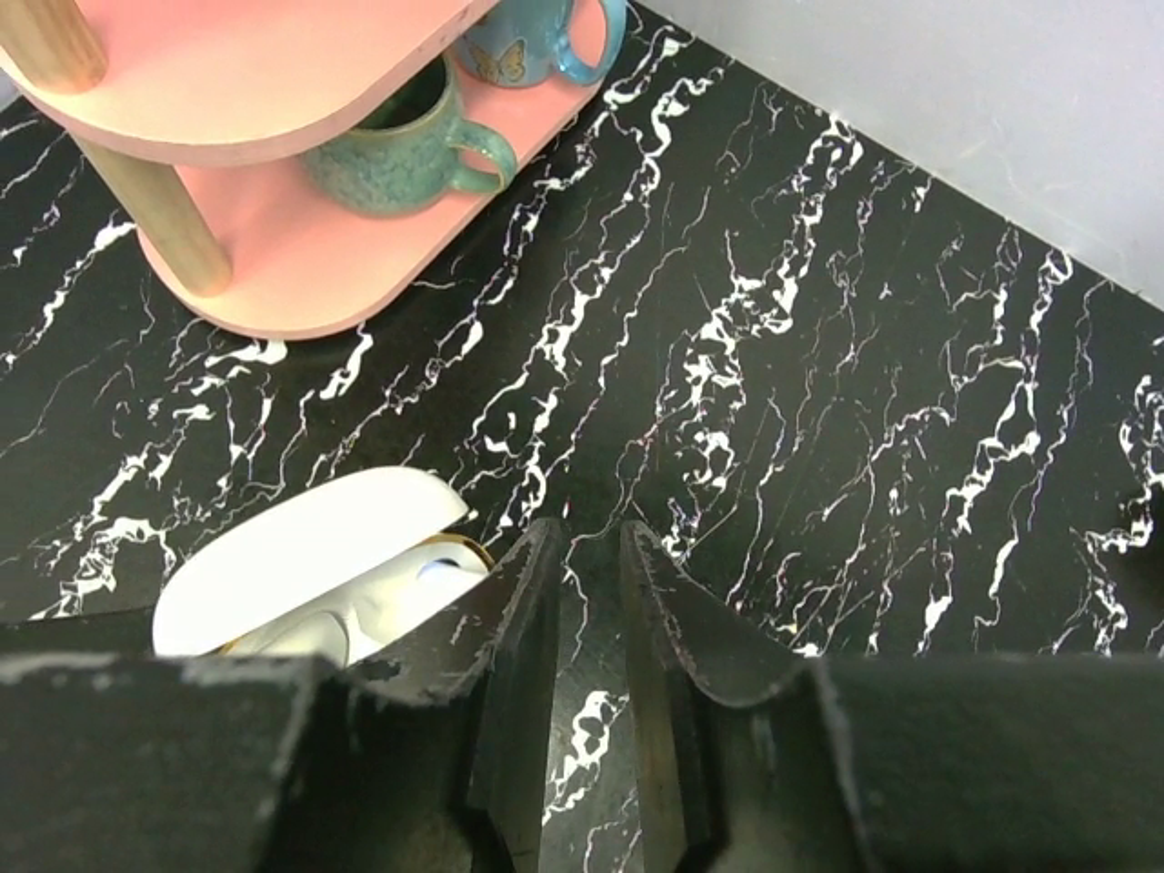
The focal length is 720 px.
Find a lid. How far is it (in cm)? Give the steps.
Location: (304, 546)
Opposite edges: (275, 508), (319, 595)
Size in pixels = √((319 − 275)² + (595 − 508)²) = 97 px
Real size ≈ 1.6 cm
Distance = focal length × real size / size in pixels = 720 × 1.6 / 97 = 11.9 cm
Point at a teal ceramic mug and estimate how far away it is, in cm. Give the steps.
Location: (393, 164)
Opposite edges: (352, 208), (472, 122)
Size in pixels = √((472 − 352)² + (208 − 122)²) = 148 px
Real size ≈ 9.0 cm
Distance = focal length × real size / size in pixels = 720 × 9.0 / 148 = 43.8 cm
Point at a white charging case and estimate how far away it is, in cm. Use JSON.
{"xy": [346, 564], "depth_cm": 11.6}
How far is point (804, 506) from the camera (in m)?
0.49
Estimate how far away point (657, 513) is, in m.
0.47
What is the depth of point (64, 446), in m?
0.42
